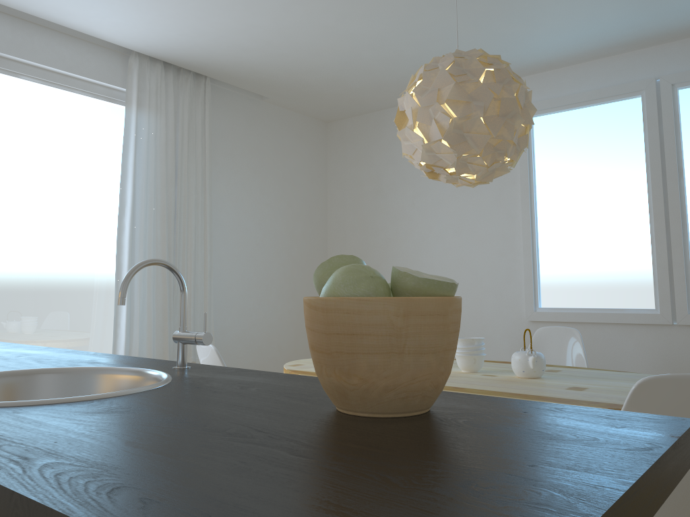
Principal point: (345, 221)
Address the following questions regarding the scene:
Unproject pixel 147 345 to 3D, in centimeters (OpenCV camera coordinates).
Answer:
(-127, 80, 385)

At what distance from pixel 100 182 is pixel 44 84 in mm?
675

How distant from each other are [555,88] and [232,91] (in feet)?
8.05

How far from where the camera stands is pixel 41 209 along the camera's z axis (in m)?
3.59

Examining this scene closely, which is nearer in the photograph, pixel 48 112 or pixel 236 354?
pixel 48 112

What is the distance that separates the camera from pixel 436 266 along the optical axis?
478 centimetres

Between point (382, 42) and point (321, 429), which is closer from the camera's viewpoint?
point (321, 429)

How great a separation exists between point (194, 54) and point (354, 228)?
6.85 ft

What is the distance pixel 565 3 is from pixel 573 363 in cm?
202

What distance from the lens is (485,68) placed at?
254 centimetres

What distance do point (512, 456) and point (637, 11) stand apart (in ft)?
11.7

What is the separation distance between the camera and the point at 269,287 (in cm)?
489

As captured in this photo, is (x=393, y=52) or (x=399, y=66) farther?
(x=399, y=66)

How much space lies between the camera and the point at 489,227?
4.52 m

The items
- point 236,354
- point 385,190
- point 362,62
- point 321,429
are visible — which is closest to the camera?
point 321,429

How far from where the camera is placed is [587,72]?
4.17m

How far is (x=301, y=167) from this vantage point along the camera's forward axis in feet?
17.4

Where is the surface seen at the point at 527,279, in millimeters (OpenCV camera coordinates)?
(1300, 420, 4255)

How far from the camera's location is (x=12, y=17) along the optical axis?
3.46 meters

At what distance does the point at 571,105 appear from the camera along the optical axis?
4191mm

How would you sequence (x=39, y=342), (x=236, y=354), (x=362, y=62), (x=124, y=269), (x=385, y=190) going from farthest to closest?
1. (x=385, y=190)
2. (x=236, y=354)
3. (x=362, y=62)
4. (x=124, y=269)
5. (x=39, y=342)

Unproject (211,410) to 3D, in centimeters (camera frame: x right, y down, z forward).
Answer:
(-17, 24, 75)

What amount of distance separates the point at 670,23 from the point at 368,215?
2.67m
